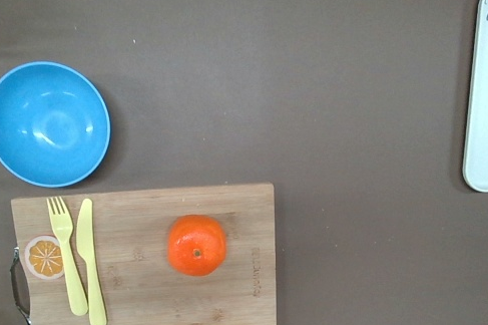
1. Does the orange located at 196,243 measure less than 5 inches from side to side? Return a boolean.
true
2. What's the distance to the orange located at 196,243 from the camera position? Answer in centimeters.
about 44.5 centimeters
